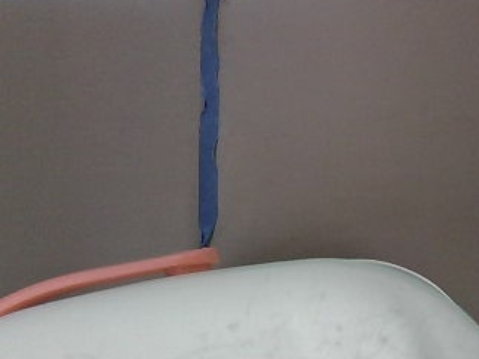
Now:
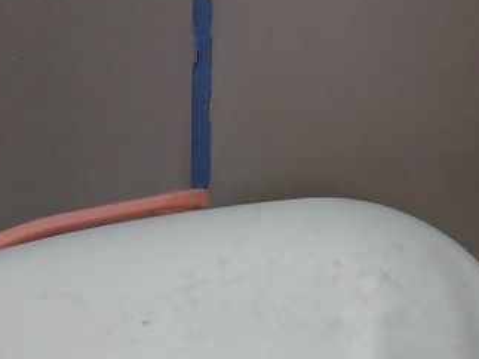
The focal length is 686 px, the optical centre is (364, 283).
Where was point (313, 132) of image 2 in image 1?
[316, 177]
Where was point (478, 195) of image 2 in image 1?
[474, 237]
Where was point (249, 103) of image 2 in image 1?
[255, 149]
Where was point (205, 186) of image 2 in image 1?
[212, 231]
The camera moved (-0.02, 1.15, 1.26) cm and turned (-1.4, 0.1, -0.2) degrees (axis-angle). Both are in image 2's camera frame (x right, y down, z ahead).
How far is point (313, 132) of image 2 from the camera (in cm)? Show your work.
In image 1: (316, 177)
Lens distortion: small
Without the rotation = (316, 177) rotated by (1.4, -0.1, 0.2) degrees = (315, 160)
Disparity in y = 160 − 132 = 28 px
Pixels from centre = 160 − 283 = -123 px
Depth = (focal length × move down − pixels from centre × move ahead) ÷ disparity = (686 × 1.15 − (-123) × 1.26) ÷ 28 = (788.9 − (-154.98)) ÷ 28 = 943.88 ÷ 28 = 33.7 cm
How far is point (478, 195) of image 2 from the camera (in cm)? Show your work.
In image 1: (474, 237)
Lens distortion: small
Without the rotation = (474, 237) rotated by (1.4, -0.1, 0.2) degrees = (473, 221)
Disparity in y = 221 − 195 = 26 px
Pixels from centre = 221 − 283 = -62 px
Depth = (focal length × move down − pixels from centre × move ahead) ÷ disparity = (686 × 1.15 − (-62) × 1.26) ÷ 26 = (788.9 − (-78.12)) ÷ 26 = 867.02 ÷ 26 = 33.3 cm
